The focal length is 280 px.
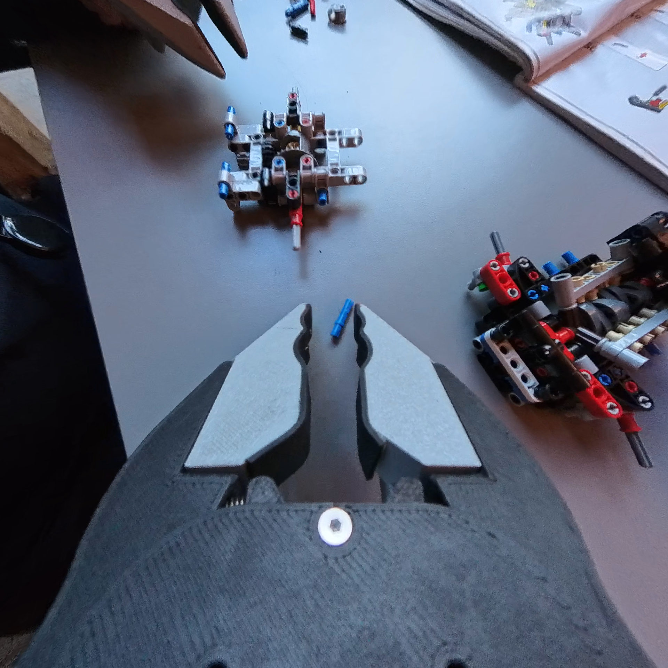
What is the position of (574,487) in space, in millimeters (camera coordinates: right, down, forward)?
(118, 75, 138)

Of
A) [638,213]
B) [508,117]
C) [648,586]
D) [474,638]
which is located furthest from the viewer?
[508,117]

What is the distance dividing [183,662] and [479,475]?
0.059 meters

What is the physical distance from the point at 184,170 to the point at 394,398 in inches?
8.28

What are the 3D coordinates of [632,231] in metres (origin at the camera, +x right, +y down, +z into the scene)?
(0.136, -0.047, 0.128)

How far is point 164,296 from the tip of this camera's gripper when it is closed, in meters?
0.101

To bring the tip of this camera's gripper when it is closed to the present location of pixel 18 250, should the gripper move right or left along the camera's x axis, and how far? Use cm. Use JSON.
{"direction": "left", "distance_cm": 21.5}

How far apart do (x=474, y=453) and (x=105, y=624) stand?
0.072m

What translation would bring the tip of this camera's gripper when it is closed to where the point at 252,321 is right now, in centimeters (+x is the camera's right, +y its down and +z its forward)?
(-4.7, 0.7, 0.9)

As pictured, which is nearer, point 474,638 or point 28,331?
point 474,638

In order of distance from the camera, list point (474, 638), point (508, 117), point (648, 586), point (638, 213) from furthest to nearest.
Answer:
point (508, 117), point (638, 213), point (648, 586), point (474, 638)

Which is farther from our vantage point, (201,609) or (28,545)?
(28,545)

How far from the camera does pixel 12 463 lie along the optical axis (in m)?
0.187

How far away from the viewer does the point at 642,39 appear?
0.731 feet

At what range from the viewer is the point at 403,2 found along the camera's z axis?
0.804 feet

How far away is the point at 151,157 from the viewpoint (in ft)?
0.643

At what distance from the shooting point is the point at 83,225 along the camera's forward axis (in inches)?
7.09

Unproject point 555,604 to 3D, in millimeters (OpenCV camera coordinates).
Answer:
(33, 40, 41)

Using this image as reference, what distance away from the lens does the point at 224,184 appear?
0.160 metres

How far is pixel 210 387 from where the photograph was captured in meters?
0.084

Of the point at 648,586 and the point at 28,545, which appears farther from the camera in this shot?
the point at 28,545

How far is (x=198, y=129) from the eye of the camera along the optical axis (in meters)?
0.204

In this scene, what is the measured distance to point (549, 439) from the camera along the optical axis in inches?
5.67

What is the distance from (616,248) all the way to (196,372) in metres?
0.223

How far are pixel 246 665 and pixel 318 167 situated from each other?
19.1 centimetres

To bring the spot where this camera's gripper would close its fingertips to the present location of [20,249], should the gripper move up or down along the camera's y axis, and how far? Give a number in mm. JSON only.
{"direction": "up", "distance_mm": 40}
